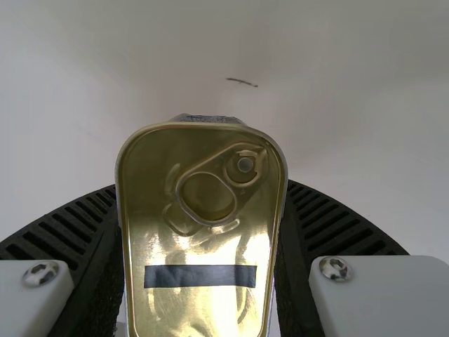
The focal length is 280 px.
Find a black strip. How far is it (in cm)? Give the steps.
Location: (169, 275)
Edges: (144, 276), (255, 275)
Span in the image = √((255 - 144)² + (276 - 275)²) = 111 px
Actual span ≈ 3.7 cm
Distance from the camera = focal length × actual span / span in the image = 280 × 3.7 / 111 = 9.3 cm
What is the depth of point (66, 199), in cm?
23.7
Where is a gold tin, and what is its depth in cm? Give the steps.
Location: (201, 186)
Edges: (122, 229), (278, 229)
Span in the image = 278 - 122 = 156 px
Actual span ≈ 5.1 cm
Distance from the camera = focal length × actual span / span in the image = 280 × 5.1 / 156 = 9.2 cm
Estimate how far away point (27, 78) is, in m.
0.209
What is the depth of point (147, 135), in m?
0.082
